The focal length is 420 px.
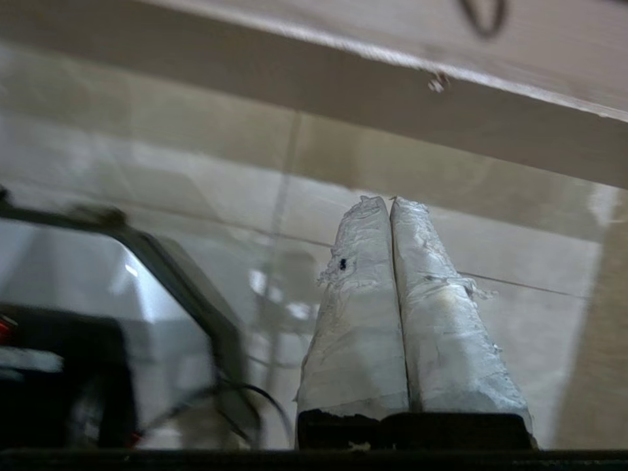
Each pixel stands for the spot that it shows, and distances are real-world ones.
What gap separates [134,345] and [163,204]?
26.9 centimetres

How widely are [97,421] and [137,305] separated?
189 millimetres

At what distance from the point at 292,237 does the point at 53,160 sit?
365 mm

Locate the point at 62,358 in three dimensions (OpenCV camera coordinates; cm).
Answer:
(-26.6, 13.0, 47.0)

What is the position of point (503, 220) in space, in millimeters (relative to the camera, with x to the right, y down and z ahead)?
(305, -25, 655)

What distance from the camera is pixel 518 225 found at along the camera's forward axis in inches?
25.82

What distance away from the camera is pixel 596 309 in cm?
64.4

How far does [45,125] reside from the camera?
642mm

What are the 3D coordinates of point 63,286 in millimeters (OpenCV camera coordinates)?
(-245, 50, 435)

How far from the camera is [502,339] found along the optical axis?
679mm

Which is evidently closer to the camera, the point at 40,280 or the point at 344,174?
the point at 40,280

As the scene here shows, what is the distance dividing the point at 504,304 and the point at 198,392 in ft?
1.595

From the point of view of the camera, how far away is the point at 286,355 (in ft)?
2.241

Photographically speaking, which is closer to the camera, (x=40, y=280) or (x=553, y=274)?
(x=40, y=280)

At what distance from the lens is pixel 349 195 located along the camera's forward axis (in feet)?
2.142

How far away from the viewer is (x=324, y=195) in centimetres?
64.9

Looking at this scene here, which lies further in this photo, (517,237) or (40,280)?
(517,237)

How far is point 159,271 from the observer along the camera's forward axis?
1.513 ft

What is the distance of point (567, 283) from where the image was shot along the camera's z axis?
668 millimetres

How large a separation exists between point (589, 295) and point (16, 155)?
0.915 meters

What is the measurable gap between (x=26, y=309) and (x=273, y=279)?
1.033 feet
